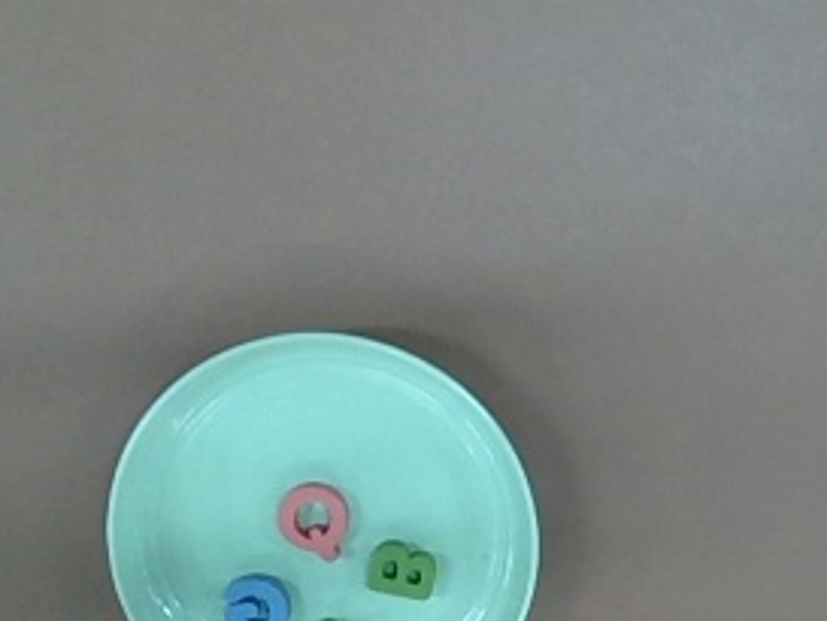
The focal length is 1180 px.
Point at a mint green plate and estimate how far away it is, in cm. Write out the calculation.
Location: (292, 410)
Opposite edges: (110, 539), (537, 539)
Size in pixels = 537 - 110 = 427 px
Physical size ≈ 19.7 cm
Distance from the camera = focal length × physical size / size in pixels = 1180 × 19.7 / 427 = 54.4 cm
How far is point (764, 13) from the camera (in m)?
0.51
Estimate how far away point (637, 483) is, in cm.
56.2
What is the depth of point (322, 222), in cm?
52.8
